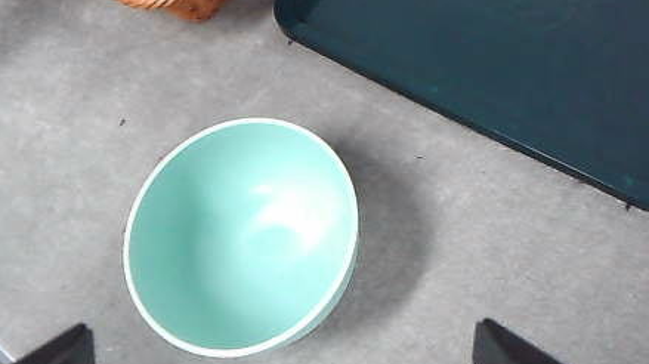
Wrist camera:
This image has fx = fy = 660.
1. Left or right of the claw is the dark flat tray at pixel column 525, row 22?
right
